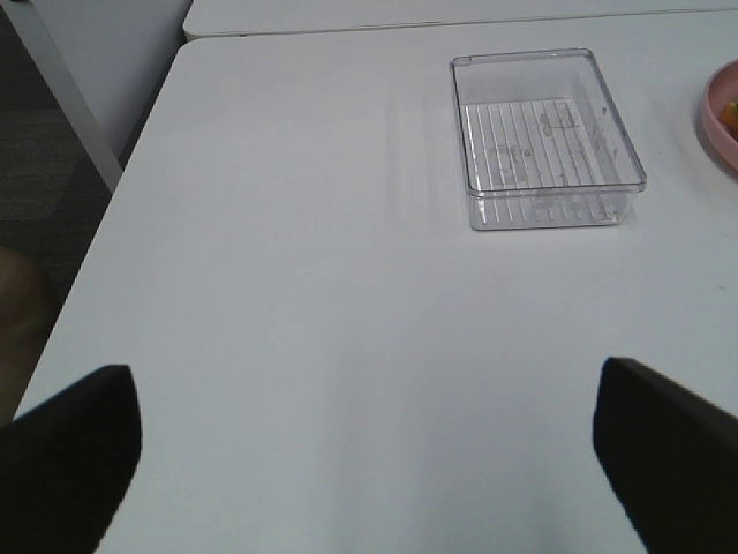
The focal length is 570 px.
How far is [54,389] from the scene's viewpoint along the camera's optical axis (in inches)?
15.95

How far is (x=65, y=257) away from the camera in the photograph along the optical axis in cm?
146.3

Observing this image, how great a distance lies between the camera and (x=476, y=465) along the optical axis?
35.0 cm

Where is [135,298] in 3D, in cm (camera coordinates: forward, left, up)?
(45.3, 18.3, -3.7)

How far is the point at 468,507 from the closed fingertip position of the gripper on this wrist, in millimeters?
252

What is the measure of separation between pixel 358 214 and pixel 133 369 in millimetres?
216

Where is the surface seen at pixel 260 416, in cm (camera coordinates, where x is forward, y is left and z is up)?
(38.2, 7.2, -11.0)

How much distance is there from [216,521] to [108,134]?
0.419m

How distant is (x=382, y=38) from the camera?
2.221 feet

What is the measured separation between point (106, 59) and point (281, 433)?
1.458 ft

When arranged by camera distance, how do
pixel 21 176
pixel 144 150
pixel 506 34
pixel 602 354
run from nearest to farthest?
pixel 602 354
pixel 144 150
pixel 506 34
pixel 21 176

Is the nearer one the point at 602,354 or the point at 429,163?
the point at 602,354

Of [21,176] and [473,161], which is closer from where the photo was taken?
[473,161]

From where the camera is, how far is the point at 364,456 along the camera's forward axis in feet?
1.179

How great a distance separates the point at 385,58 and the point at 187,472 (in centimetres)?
48.1

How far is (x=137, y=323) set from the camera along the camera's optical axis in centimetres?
43.7

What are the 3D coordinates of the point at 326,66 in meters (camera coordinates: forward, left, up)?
(0.648, 0.045, 0.210)

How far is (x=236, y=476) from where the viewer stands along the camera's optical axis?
0.357 meters

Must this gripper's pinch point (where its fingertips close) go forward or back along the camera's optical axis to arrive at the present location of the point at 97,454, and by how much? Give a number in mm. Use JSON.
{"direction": "back", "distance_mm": 18}

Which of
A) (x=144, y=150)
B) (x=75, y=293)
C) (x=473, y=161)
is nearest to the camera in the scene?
(x=75, y=293)

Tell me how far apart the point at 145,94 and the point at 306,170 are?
25.9 cm

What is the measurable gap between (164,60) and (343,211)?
37.0 centimetres

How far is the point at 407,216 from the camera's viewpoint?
0.490 m

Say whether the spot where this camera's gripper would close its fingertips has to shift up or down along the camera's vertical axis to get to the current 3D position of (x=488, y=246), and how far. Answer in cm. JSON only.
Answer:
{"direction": "up", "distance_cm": 3.6}

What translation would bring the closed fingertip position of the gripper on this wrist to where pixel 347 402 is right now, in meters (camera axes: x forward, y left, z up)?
(0.263, 0.013, -0.070)

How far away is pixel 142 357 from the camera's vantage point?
1.371 feet

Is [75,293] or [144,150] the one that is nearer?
[75,293]
